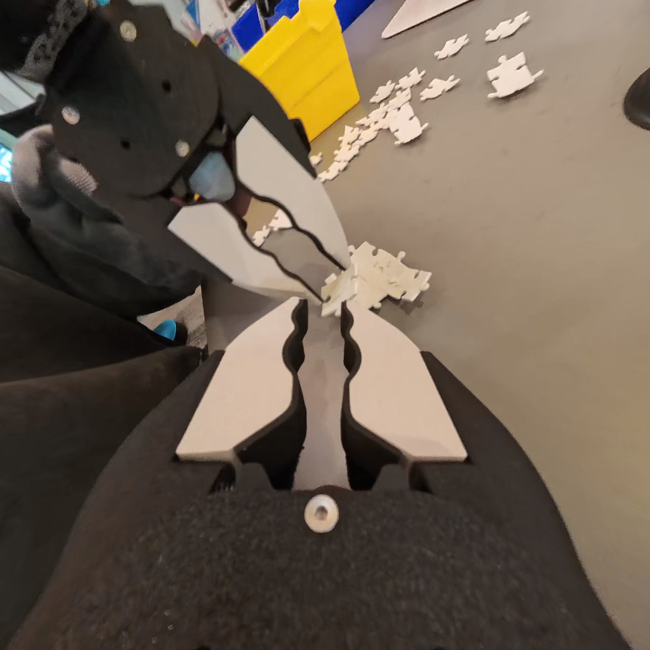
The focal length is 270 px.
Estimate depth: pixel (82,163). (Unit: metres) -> Approx. 0.120 metres.
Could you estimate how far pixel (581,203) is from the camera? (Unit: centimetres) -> Approx. 16.6 centimetres.
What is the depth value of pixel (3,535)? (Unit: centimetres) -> Approx. 13.3 centimetres.
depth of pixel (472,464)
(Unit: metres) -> Approx. 0.061 metres.
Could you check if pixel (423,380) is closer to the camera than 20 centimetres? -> Yes.
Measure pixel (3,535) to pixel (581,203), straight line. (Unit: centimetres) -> Approx. 36.1 centimetres.
